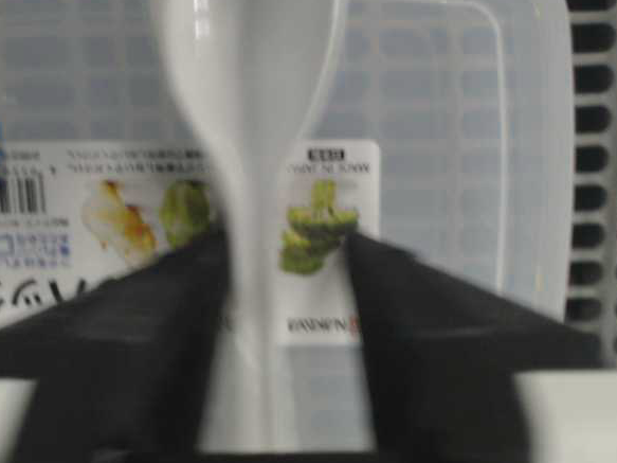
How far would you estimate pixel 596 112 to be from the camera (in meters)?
0.24

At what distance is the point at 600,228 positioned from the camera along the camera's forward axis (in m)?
0.24

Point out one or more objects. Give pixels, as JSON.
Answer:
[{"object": "container", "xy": [470, 128]}, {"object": "spoon", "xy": [251, 160]}]

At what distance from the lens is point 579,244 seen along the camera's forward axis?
247 mm

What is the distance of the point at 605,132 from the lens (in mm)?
237

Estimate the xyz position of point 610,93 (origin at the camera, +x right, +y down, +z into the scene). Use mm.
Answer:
(105, -48, 234)

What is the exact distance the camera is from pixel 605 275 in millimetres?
247

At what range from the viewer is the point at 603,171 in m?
0.24

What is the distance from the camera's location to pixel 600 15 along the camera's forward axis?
228mm

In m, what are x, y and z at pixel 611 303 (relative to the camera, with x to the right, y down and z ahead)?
(0.111, 0.026, 0.248)

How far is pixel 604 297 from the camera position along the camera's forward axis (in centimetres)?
24.8
